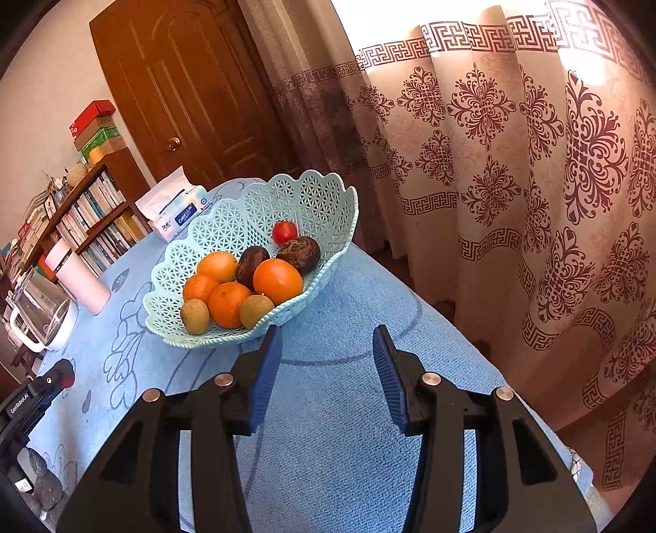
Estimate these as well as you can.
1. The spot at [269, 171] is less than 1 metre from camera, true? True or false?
false
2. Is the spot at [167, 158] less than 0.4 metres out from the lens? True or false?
false
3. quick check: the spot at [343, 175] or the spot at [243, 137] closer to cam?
the spot at [343, 175]
